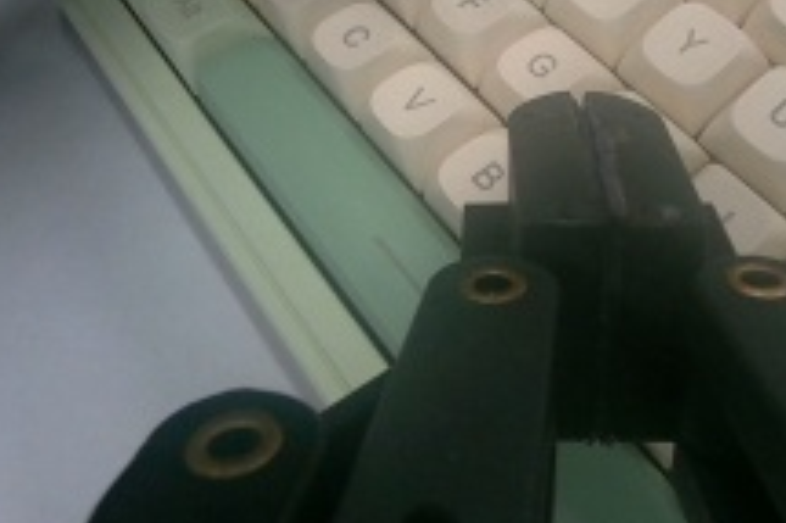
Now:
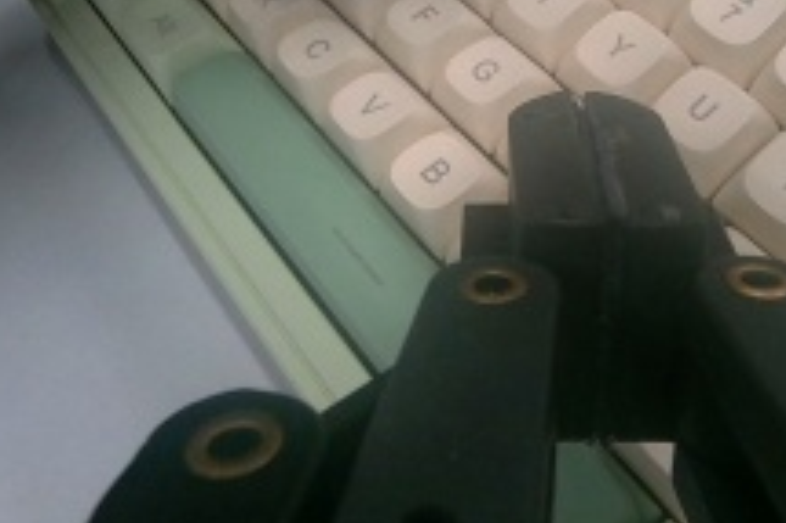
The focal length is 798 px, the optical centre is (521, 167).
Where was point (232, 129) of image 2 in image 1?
[262, 123]
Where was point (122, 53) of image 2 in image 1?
[142, 36]
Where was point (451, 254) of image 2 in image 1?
hidden
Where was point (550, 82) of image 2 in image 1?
[611, 78]
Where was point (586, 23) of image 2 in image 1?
[653, 16]
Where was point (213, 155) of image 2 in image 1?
[241, 150]
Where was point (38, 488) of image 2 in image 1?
[49, 504]
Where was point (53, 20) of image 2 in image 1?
out of view
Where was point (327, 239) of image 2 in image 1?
[368, 248]
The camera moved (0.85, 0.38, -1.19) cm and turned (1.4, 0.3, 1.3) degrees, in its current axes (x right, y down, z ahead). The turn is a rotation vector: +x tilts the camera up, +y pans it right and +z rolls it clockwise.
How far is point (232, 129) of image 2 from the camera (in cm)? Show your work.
In image 1: (262, 123)
Lens distortion: small
Corrected for the turn = (262, 123) rotated by (-1.4, -0.3, -1.3) degrees = (257, 148)
Disparity in x = 257 - 232 = 25 px
Pixels from centre = 257 - 521 = -264 px
Depth = (focal length * move right - pixels from centre * move ahead) / disparity = (798 * 0.85 - (-264) * (-1.19)) / 25 = (678.3 - 314.16) / 25 = 364.14 / 25 = 14.6 cm
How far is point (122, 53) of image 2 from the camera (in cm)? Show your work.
In image 1: (142, 36)
Lens distortion: small
Corrected for the turn = (142, 36) rotated by (-1.4, -0.3, -1.3) degrees = (136, 64)
Disparity in x = 136 - 122 = 14 px
Pixels from centre = 136 - 521 = -385 px
Depth = (focal length * move right - pixels from centre * move ahead) / disparity = (798 * 0.85 - (-385) * (-1.19)) / 14 = (678.3 - 458.15) / 14 = 220.15 / 14 = 15.7 cm
